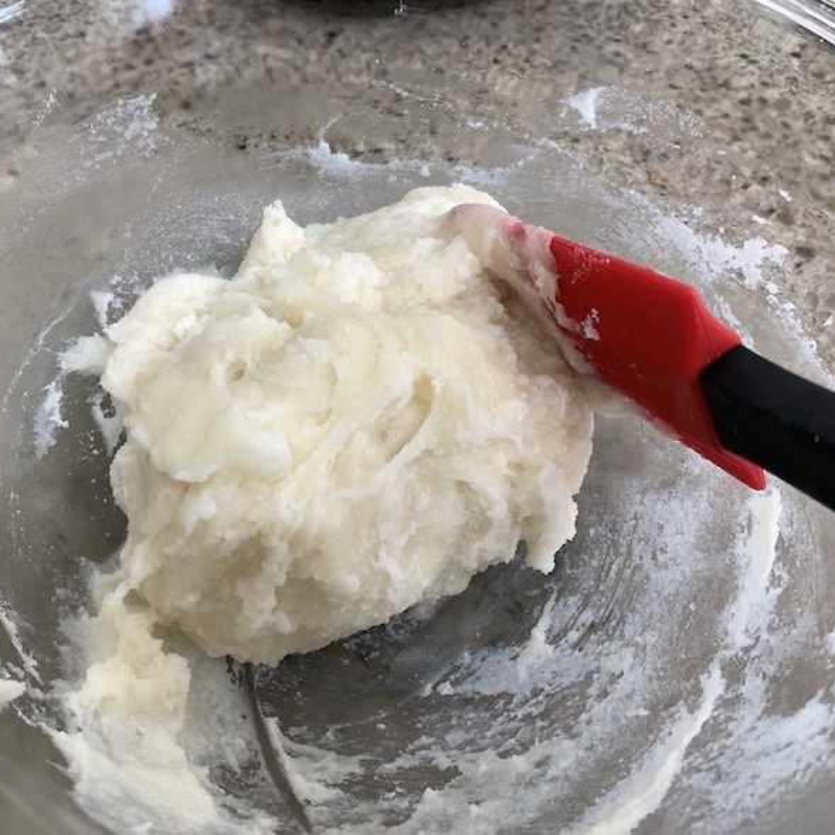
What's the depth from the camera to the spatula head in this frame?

9.6 inches

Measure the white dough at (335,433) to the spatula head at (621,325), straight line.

2.6 inches

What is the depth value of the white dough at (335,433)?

9.9 inches

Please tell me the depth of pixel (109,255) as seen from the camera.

13.0 inches

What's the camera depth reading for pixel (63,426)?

12.1 inches

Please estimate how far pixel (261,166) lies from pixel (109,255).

2.2 inches

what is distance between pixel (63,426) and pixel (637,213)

6.9 inches

